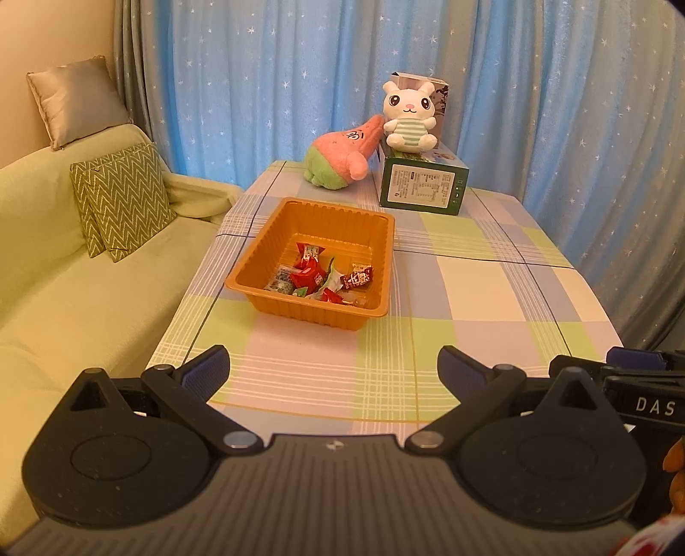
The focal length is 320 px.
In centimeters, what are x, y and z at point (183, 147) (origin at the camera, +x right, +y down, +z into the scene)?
(-71.6, -58.6, 132.1)

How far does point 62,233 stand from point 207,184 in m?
0.664

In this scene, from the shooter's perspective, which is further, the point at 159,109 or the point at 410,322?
the point at 159,109

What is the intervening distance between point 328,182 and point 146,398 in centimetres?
75.5

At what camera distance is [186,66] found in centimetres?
106.4

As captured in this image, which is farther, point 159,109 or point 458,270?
point 159,109

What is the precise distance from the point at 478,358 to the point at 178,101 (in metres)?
1.484

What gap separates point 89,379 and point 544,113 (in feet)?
3.842

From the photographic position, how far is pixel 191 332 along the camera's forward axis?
41.8 centimetres

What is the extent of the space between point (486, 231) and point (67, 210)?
142.6cm

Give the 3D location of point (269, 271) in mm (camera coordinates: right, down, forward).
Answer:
(-108, 2, 522)

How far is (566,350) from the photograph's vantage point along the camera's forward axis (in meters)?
0.432

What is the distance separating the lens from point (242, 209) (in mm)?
694

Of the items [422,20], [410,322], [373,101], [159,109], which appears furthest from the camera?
[159,109]

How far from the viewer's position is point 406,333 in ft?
1.500

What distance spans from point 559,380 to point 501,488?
0.049m

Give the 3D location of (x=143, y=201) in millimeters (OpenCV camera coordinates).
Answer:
(-769, -278, 1105)

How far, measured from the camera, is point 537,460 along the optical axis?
4.6 cm

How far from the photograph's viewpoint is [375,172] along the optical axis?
2.799 ft

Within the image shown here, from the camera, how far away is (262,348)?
413 mm

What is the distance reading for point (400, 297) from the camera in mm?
517

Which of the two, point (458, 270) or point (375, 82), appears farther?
point (375, 82)

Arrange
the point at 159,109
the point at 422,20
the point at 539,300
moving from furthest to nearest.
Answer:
the point at 159,109 → the point at 422,20 → the point at 539,300
